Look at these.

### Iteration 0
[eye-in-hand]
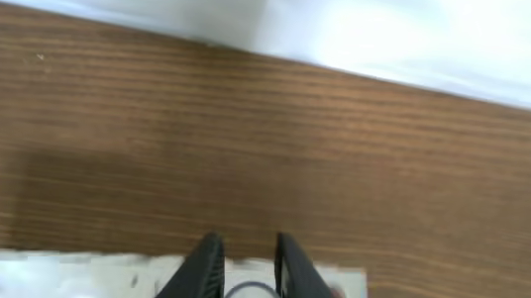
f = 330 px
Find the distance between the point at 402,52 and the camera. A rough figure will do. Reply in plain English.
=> Depth: 245 mm.
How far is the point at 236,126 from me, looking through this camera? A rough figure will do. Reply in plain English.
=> Roughly 233 mm.
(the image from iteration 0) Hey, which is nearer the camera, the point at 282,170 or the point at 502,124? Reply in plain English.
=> The point at 282,170.
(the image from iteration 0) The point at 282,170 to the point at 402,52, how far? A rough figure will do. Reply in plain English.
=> It's about 124 mm.

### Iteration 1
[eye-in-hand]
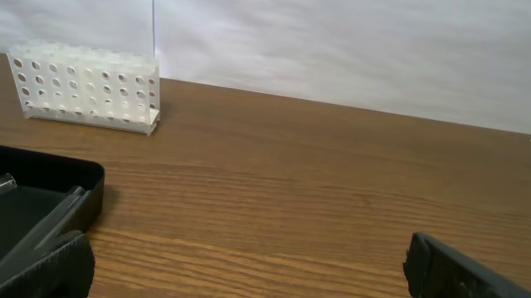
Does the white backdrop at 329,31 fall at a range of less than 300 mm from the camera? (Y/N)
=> N
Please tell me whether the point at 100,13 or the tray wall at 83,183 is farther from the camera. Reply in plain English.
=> Farther: the point at 100,13
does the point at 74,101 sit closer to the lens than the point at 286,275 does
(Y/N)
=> N
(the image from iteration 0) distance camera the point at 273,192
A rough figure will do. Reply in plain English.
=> 224 mm or so.
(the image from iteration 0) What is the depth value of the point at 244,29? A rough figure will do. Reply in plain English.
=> Close to 234 mm.
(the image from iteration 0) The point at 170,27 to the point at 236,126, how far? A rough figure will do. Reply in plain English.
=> Around 90 mm, point to point.
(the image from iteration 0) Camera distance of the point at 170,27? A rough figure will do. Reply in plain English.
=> I'd estimate 237 mm.
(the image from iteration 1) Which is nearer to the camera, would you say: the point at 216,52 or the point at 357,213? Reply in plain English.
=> The point at 357,213, by the look of it.
